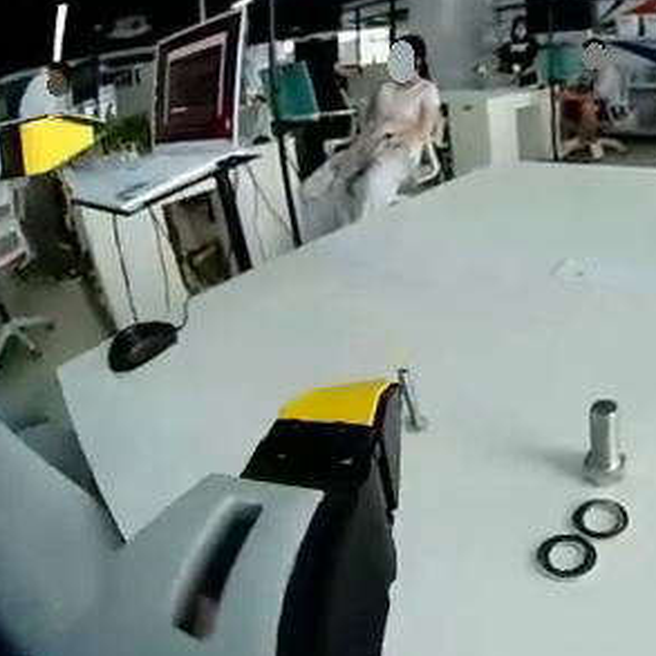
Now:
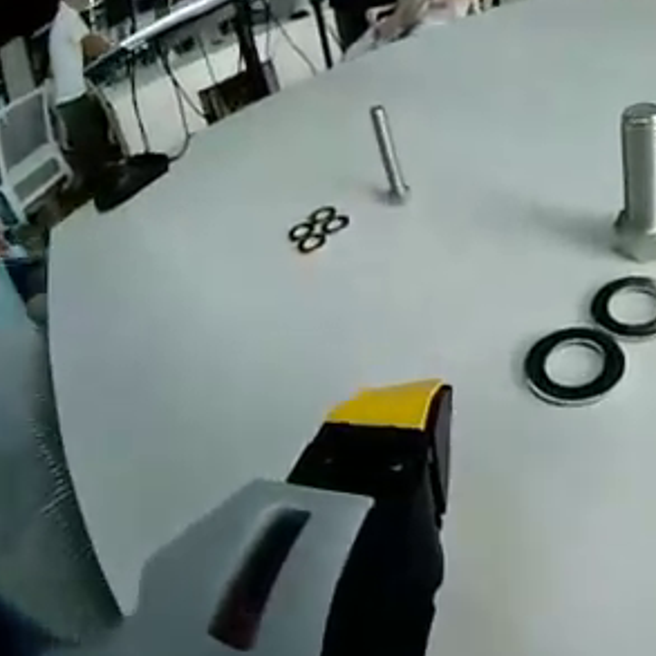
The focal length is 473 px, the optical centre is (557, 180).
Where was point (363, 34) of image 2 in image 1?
[321, 167]
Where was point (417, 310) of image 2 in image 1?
[455, 523]
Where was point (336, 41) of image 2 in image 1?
[296, 172]
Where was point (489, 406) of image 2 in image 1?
[517, 584]
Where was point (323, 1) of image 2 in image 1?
[286, 132]
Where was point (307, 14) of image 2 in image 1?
[269, 141]
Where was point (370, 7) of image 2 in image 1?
[328, 139]
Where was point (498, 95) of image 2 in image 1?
[474, 310]
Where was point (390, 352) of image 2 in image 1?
[444, 553]
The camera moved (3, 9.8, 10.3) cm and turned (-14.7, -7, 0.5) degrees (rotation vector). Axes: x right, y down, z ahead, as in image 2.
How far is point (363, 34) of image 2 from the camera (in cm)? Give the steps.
Match in image 1: (321, 167)
Lens distortion: too large to triangulate
Depth by eye ≈ 228.6 cm
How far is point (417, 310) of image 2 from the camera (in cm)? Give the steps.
Match in image 1: (455, 523)
Lens distortion: too large to triangulate
Depth by eye ≈ 19.9 cm
